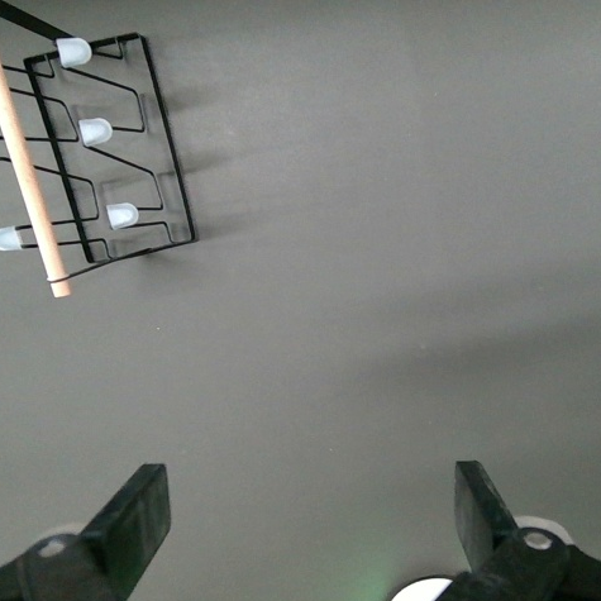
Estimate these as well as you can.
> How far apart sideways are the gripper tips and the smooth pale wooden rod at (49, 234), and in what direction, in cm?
left 23.9 centimeters
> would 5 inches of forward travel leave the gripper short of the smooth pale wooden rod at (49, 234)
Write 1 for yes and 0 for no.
1
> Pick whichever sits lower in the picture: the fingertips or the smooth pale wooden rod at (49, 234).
the fingertips
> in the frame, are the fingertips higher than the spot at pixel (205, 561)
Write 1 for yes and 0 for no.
1
